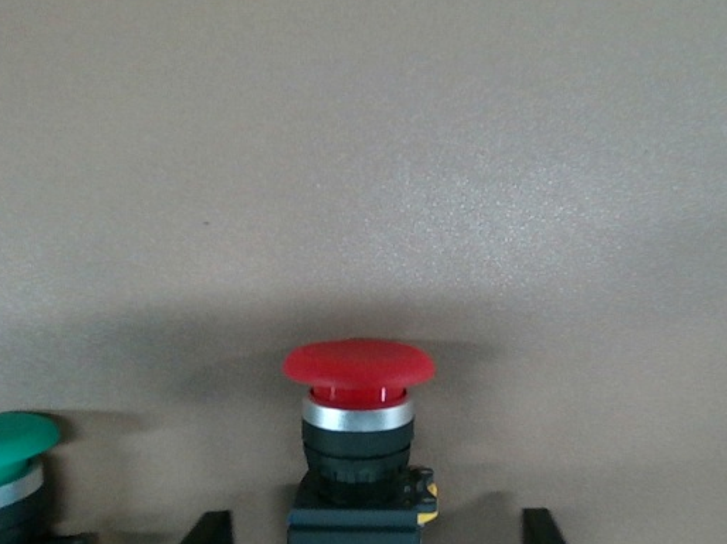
At what distance from the camera does the red cap appear?
Approx. 141 mm.

Whats the length of the red cap
Approx. 39 mm.

